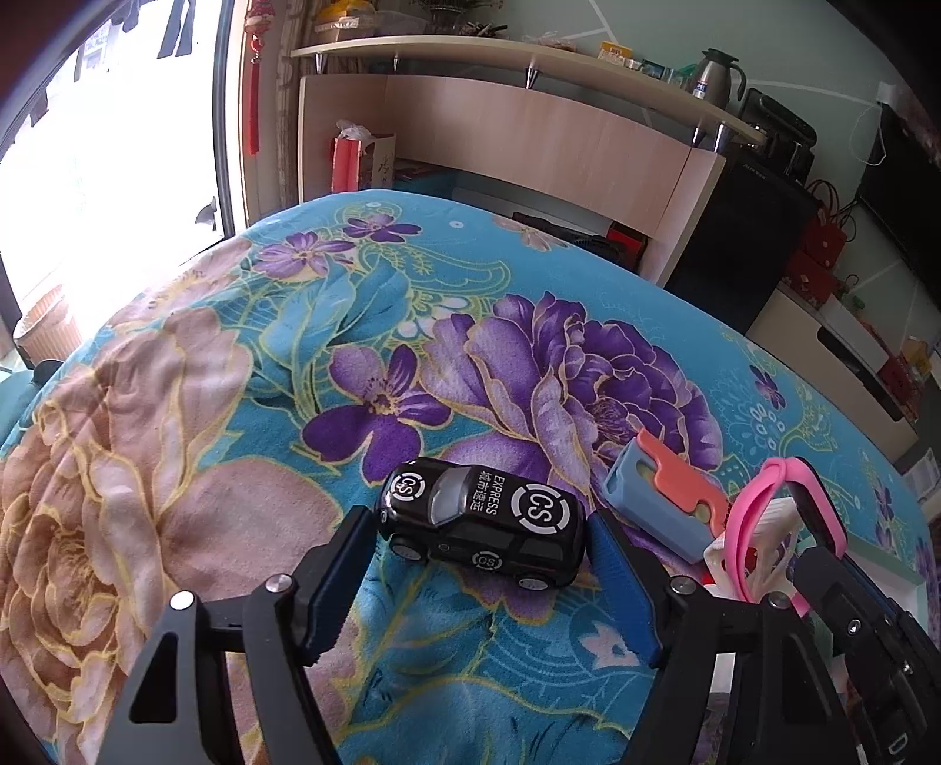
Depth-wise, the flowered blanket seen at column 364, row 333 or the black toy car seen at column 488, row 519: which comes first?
black toy car
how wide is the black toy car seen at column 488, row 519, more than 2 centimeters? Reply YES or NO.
YES
